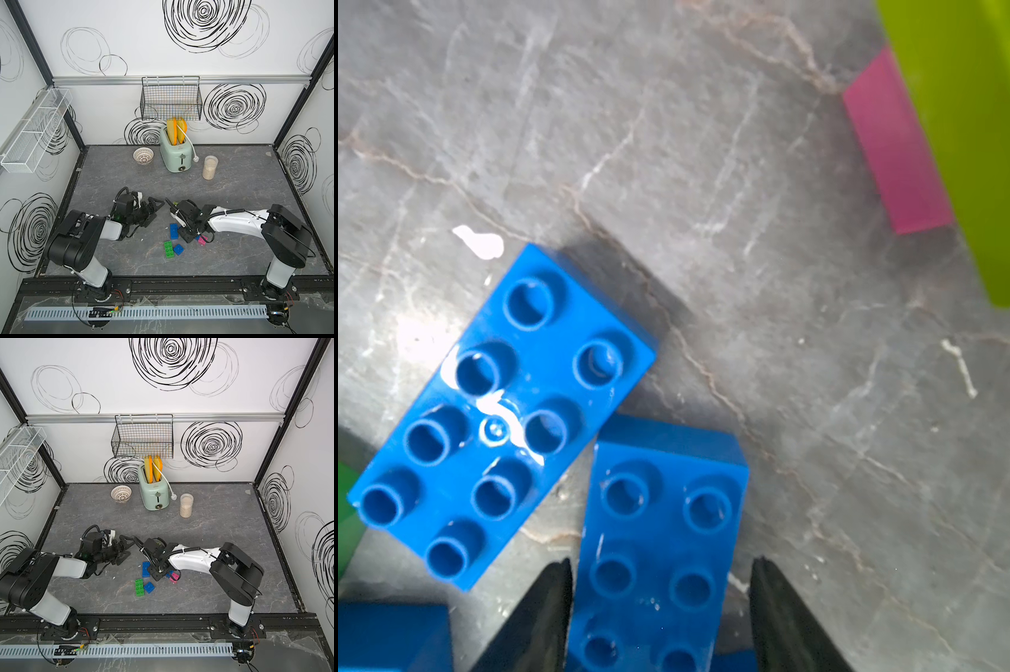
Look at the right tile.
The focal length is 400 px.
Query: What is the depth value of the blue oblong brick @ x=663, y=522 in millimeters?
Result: 82
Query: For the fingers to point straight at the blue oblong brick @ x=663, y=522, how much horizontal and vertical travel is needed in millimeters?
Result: left 0 and up 22
